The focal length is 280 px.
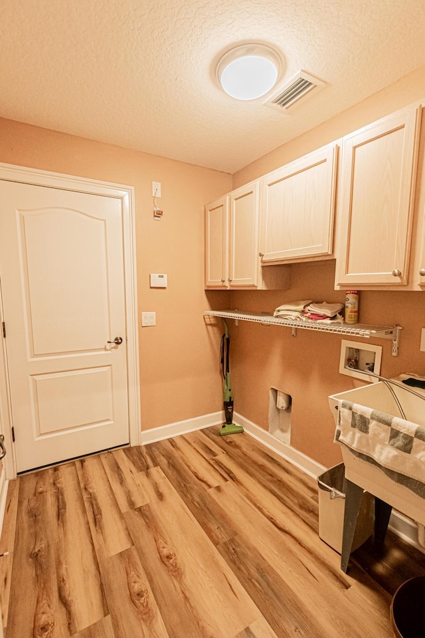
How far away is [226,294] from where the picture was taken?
2.97 m

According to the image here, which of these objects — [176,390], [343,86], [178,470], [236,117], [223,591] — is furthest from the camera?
[176,390]

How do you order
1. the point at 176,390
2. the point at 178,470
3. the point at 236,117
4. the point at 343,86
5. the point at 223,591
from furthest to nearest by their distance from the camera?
the point at 176,390
the point at 178,470
the point at 236,117
the point at 343,86
the point at 223,591

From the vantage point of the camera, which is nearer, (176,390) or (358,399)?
(358,399)

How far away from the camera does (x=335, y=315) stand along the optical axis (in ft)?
5.78

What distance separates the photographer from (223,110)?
1.80 metres

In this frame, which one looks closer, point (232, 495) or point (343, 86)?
point (343, 86)

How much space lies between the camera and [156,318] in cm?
254

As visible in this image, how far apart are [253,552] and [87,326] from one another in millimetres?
1856

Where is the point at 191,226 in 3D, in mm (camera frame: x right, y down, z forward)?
(-196, -870, 2646)

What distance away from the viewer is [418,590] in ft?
3.82

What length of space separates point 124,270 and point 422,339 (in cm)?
208

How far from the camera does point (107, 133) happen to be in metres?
2.08

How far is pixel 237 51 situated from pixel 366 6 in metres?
0.55

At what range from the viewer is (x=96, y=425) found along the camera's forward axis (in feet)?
7.78

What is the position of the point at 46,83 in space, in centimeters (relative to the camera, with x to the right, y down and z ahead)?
(-92, -131, 156)

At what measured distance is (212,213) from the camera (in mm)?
2590

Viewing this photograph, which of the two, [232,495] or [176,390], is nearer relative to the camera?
[232,495]

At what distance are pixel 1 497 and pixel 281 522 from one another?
1.76 meters

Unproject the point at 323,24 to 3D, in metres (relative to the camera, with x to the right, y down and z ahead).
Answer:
(0.48, -1.27, 1.22)

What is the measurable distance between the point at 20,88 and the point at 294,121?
1.68m

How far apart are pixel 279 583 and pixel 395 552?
679mm

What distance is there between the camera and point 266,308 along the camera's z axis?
8.18ft
